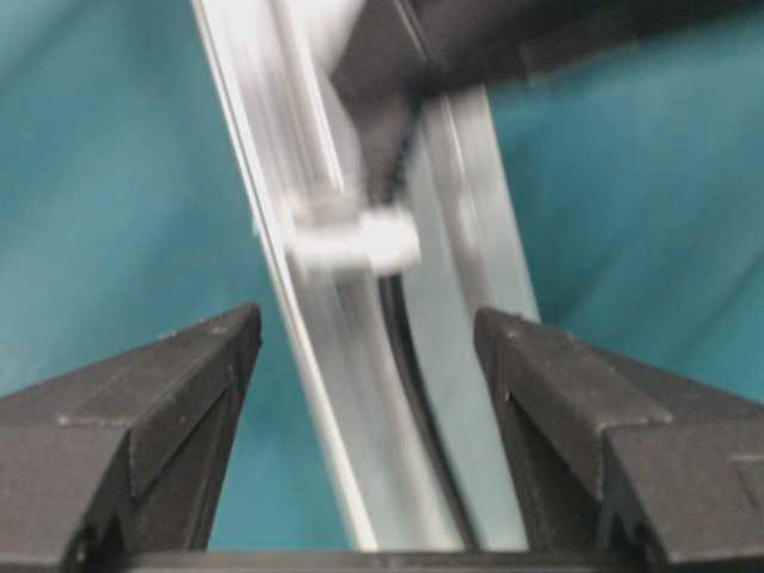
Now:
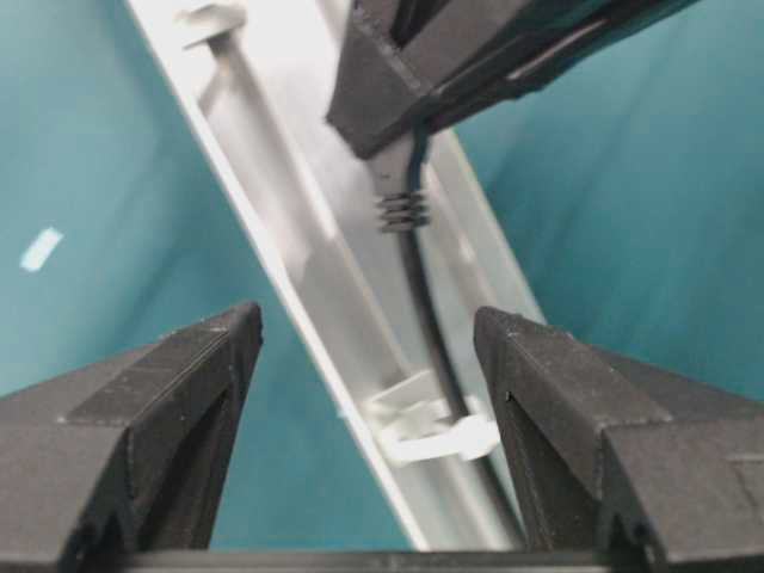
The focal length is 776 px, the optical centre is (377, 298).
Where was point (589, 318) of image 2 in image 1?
[538, 190]
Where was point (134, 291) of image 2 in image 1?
[28, 41]
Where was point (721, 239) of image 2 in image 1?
[693, 137]
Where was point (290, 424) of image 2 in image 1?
[187, 235]
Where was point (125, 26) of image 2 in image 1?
out of view
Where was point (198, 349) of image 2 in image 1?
on the gripper
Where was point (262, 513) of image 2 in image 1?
[136, 329]
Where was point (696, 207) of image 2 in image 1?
[675, 96]
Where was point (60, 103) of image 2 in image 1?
out of view
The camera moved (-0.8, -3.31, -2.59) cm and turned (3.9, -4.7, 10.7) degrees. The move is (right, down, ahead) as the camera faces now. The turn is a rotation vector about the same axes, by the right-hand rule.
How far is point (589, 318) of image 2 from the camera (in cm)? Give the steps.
Same point in image 1: (538, 190)
Lens distortion: small
Corrected for the turn = (538, 190) rotated by (-3.9, 4.7, -10.7) degrees = (585, 207)
Disparity in y = 207 - 318 = -111 px
Pixels from centre = 207 - 298 = -91 px
Depth = (focal length * move down - pixels from centre * move ahead) / disparity = (776 * (-3.31) - (-91) * (-2.59)) / (-111) = (-2568.56 - 235.69) / (-111) = -2804.25 / (-111) = 25.3 cm
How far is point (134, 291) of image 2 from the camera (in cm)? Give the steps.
Same point in image 1: (28, 41)
Lens distortion: small
Corrected for the turn = (28, 41) rotated by (-3.9, 4.7, -10.7) degrees = (73, 165)
Disparity in y = 165 - 291 = -126 px
Pixels from centre = 165 - 298 = -133 px
Depth = (focal length * move down - pixels from centre * move ahead) / disparity = (776 * (-3.31) - (-133) * (-2.59)) / (-126) = (-2568.56 - 344.47) / (-126) = -2913.03 / (-126) = 23.1 cm
